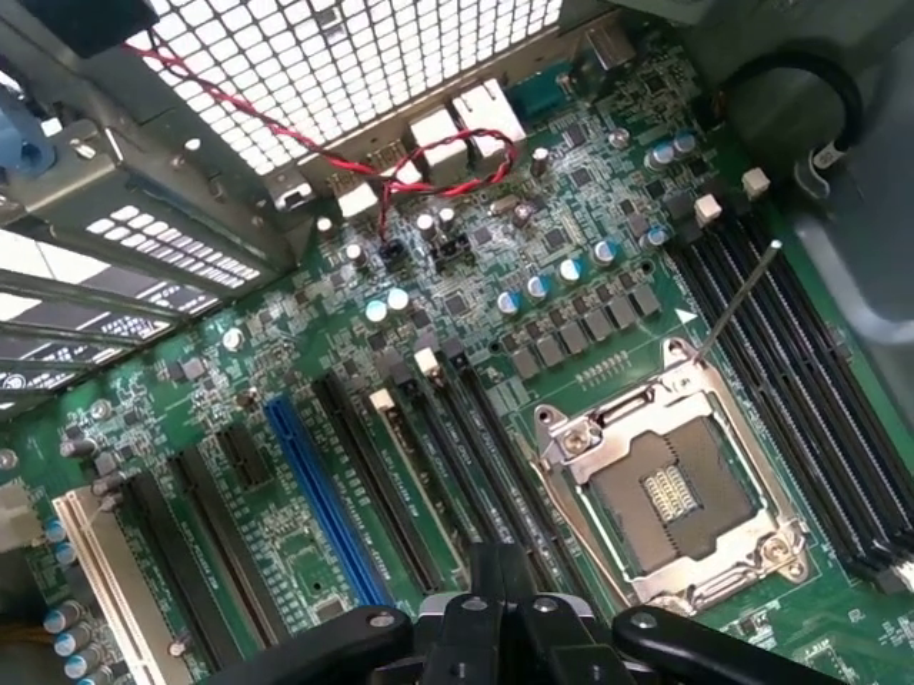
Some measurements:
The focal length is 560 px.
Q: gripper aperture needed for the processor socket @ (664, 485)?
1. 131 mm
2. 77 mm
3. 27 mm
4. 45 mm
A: 2
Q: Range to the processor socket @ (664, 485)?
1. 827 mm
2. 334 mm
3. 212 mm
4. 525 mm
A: 3
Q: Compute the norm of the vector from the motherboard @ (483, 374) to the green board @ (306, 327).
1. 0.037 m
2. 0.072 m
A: 2
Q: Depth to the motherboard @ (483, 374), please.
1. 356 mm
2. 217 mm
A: 2
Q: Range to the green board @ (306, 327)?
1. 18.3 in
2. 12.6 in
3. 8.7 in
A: 3
